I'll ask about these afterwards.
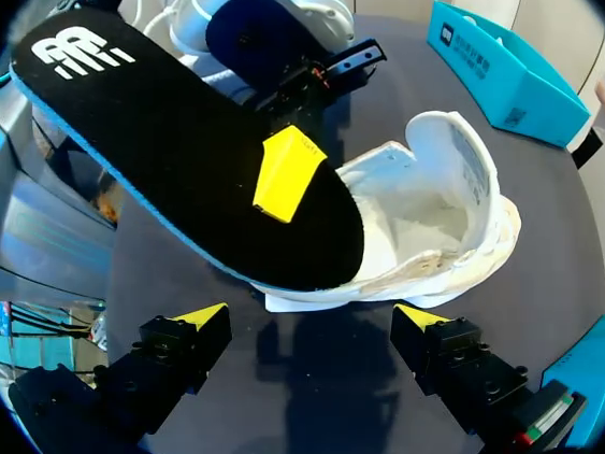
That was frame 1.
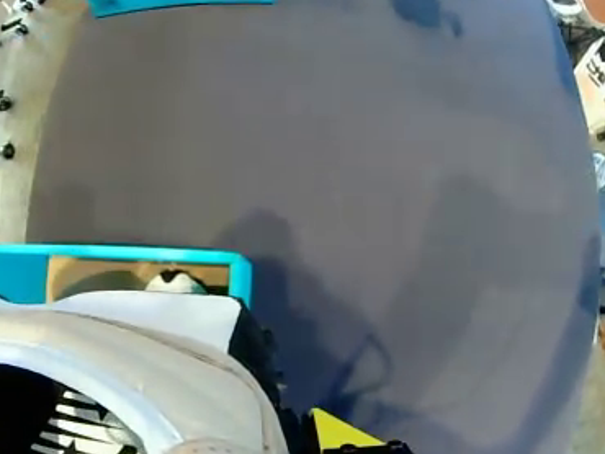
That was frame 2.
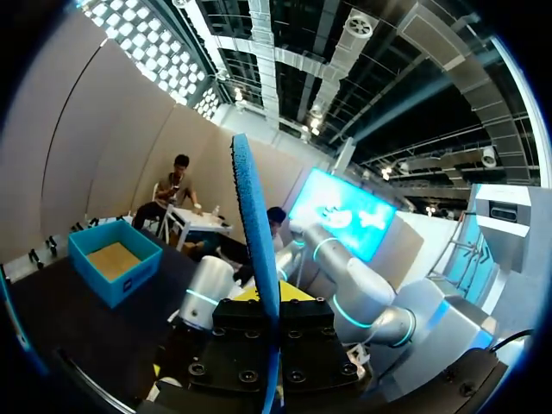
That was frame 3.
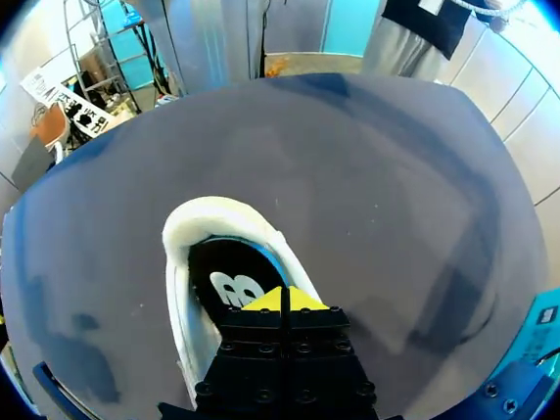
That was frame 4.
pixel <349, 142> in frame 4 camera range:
25.8 cm
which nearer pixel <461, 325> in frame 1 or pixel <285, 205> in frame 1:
Pixel <461, 325> in frame 1
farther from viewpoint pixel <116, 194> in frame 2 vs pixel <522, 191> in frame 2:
Pixel <522, 191> in frame 2
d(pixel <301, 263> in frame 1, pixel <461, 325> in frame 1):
7.7 cm
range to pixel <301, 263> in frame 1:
10.7 cm
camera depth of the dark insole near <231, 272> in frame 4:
10.4 cm
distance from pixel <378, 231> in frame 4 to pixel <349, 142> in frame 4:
12.6 cm
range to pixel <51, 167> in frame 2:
40.4 cm
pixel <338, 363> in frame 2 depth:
41.1 cm
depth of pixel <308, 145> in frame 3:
735.6 cm
